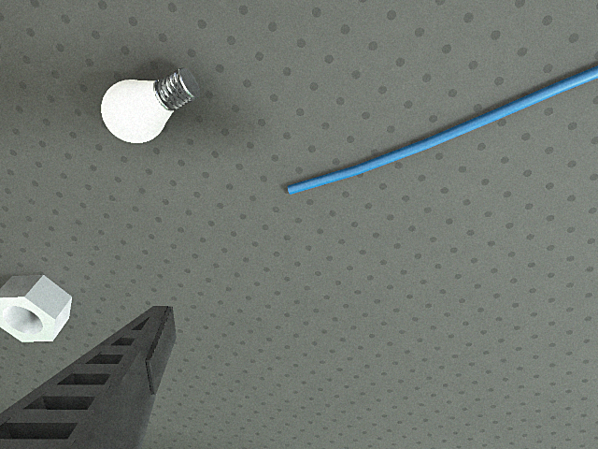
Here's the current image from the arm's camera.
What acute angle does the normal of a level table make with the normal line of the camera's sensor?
35 deg.
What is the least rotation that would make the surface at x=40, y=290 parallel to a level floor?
90 deg.
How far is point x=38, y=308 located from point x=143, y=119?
15 centimetres.
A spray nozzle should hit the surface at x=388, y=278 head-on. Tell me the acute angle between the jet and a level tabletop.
90 deg.
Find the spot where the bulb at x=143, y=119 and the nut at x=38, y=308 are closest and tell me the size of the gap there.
13 centimetres.
